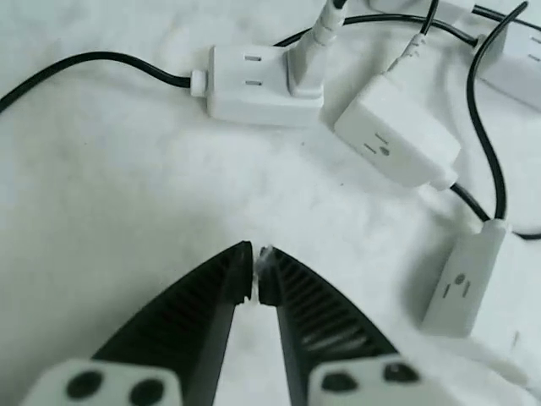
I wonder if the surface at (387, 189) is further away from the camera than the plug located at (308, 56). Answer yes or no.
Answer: Yes.
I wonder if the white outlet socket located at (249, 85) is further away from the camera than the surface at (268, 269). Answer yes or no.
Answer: Yes.
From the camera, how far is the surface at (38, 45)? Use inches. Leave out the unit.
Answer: 6.6
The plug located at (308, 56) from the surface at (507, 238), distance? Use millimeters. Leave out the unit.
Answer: 105
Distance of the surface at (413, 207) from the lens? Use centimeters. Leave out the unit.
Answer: 17.8
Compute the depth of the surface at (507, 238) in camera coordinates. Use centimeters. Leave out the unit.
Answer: 15.2
